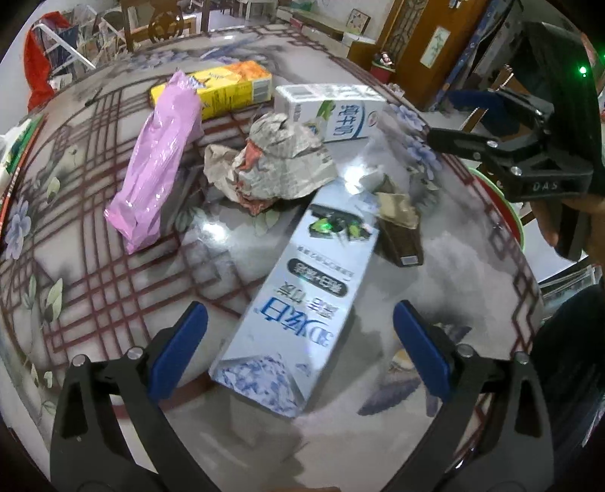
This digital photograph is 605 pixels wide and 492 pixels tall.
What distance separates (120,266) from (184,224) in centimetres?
6.3

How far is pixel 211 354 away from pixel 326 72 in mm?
414

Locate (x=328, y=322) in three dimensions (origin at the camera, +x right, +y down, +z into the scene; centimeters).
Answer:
(1.4, 4.4, 11.5)

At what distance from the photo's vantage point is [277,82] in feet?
0.894

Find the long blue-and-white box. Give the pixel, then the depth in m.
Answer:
(303, 302), 0.117 m

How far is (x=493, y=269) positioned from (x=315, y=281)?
236mm

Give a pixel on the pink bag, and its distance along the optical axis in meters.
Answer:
(158, 162), 0.124 meters

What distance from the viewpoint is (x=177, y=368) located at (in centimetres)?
7.3

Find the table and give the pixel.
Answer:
[94, 302]

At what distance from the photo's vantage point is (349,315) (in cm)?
15.6

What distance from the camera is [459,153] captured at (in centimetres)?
11.7

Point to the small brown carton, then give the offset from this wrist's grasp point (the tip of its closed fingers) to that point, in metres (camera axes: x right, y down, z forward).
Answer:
(401, 235), offset (0.069, -0.037, 0.020)

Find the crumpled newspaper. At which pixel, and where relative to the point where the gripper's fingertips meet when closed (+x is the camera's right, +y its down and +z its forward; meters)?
(276, 162), offset (-0.015, -0.081, 0.008)

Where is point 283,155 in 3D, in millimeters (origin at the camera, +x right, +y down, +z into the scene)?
(-11, -51, 137)

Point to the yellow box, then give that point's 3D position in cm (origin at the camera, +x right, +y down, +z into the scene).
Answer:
(222, 89), at (-8.0, -15.1, 19.2)

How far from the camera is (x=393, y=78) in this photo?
1899mm

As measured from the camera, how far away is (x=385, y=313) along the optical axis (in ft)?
0.531

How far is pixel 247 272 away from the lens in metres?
0.157

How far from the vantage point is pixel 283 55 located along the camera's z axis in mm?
328

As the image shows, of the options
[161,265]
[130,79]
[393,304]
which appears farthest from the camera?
[130,79]

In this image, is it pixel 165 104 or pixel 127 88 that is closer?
pixel 165 104

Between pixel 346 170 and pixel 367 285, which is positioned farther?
pixel 346 170

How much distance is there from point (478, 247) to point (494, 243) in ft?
0.142
